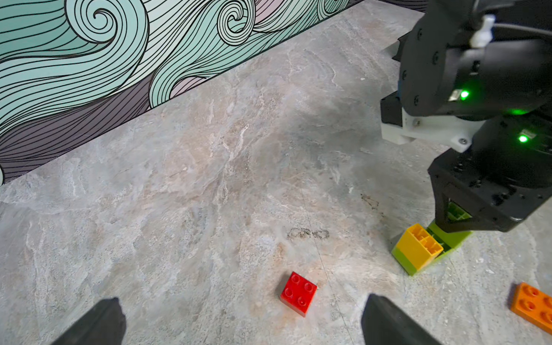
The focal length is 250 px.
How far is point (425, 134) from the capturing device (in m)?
0.269

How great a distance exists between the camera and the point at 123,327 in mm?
93

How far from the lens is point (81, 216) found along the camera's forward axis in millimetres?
390

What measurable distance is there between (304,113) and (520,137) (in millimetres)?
337

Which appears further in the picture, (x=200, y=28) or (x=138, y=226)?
(x=200, y=28)

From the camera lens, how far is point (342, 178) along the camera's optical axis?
412 millimetres

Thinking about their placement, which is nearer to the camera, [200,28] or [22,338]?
[22,338]

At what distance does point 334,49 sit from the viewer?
2.117 ft

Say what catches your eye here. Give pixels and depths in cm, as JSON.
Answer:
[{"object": "red brick", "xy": [298, 293], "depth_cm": 30.2}]

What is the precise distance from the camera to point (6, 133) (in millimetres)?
428

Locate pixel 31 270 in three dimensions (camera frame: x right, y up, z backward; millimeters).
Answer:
(-369, -139, -340)

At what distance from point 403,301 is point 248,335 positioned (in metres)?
0.177

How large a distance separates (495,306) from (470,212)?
5.28 inches

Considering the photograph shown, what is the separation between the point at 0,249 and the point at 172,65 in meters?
0.462

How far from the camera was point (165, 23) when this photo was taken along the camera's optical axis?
51.5 cm

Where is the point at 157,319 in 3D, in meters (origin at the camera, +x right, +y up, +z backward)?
(-0.148, -0.170, -0.302)

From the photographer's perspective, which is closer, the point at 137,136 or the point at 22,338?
the point at 22,338

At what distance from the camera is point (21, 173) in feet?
1.563
